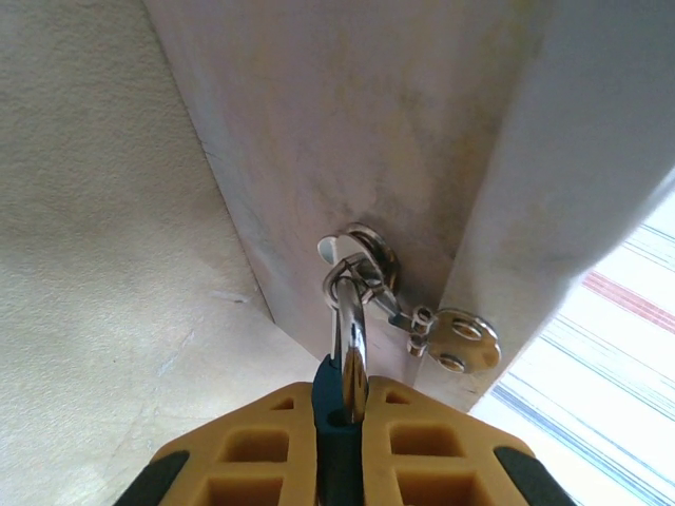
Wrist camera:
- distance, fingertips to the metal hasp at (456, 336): 3.5 cm.
